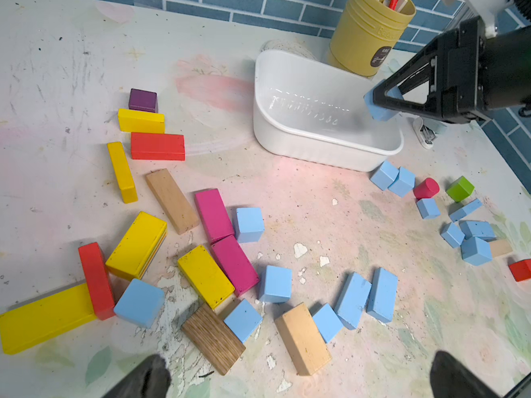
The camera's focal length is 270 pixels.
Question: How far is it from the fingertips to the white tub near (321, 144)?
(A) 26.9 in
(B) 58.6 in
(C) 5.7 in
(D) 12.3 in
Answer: (D)

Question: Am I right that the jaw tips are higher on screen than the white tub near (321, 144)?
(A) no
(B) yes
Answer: (A)

